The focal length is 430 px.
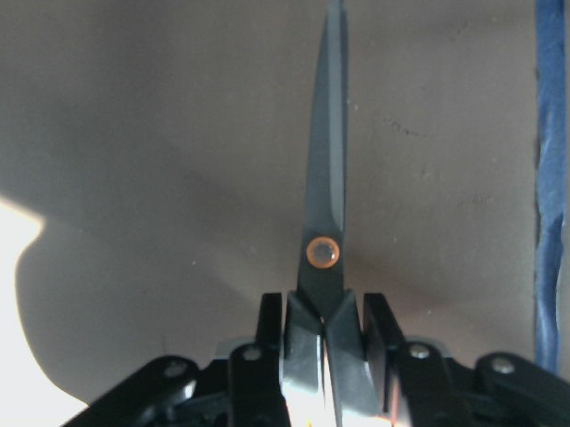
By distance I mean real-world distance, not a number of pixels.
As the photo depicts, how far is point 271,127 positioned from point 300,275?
0.174 feet

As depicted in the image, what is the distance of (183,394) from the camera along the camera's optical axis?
0.101 m

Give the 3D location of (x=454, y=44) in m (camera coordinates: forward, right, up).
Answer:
(0.145, 0.057, 0.057)

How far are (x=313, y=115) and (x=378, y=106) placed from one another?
2.9cm

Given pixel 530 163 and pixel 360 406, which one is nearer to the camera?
pixel 360 406

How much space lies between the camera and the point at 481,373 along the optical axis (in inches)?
4.15

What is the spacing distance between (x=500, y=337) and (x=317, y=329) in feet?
0.272

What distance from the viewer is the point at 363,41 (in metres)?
0.145

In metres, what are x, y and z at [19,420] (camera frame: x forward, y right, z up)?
(0.181, -0.110, -0.086)

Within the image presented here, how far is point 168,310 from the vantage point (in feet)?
0.555

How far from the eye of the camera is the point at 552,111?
15.0 centimetres

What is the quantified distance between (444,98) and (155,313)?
0.134 m

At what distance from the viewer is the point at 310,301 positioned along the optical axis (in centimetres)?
13.9

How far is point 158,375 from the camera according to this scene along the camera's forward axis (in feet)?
0.335

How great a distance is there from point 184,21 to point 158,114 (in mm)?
32

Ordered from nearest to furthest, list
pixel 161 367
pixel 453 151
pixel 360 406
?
pixel 161 367, pixel 360 406, pixel 453 151

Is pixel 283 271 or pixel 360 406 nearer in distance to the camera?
pixel 360 406

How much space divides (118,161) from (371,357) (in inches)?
4.34

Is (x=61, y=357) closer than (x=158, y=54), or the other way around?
(x=158, y=54)

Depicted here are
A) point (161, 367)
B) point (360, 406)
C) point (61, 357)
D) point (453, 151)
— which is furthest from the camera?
point (61, 357)

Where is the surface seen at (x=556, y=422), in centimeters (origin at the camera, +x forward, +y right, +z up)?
(8.5, 5.5, -4.2)

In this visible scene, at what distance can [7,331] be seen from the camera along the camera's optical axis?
0.172 m

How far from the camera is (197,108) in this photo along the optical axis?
0.497ft
